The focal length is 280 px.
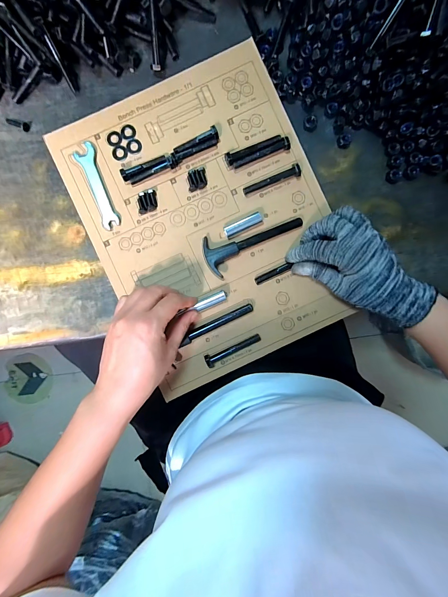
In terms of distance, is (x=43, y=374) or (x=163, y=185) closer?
(x=163, y=185)

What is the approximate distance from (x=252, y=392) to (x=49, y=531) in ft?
0.841

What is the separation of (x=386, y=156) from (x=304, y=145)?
0.107 meters

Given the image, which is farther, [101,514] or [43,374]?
[43,374]

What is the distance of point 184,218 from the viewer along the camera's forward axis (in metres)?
0.362

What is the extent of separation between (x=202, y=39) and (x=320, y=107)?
181mm

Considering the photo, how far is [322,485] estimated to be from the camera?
0.650ft

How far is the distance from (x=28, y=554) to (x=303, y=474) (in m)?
0.267

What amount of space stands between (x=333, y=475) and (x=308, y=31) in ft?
1.545

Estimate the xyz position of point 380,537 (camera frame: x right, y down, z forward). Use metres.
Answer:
(0.098, 0.149, 0.172)

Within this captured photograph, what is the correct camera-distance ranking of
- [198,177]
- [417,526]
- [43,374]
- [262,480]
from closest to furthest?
[417,526] < [262,480] < [198,177] < [43,374]

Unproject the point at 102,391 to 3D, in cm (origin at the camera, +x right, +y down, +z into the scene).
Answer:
(-12.3, 9.5, 28.0)

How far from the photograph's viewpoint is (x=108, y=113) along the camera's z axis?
0.360 metres

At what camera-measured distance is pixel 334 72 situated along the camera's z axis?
338 mm

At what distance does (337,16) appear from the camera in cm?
32.0

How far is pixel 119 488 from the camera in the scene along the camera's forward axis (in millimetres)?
1058

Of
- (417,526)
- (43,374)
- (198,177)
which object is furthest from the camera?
(43,374)

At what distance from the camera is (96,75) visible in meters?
0.366

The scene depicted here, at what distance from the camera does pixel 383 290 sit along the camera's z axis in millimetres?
302

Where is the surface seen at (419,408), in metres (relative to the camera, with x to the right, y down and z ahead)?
(0.762, 0.428, 1.075)

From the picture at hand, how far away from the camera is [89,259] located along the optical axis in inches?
14.43

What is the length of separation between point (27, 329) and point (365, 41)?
1.794ft

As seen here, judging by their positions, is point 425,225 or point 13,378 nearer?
point 425,225
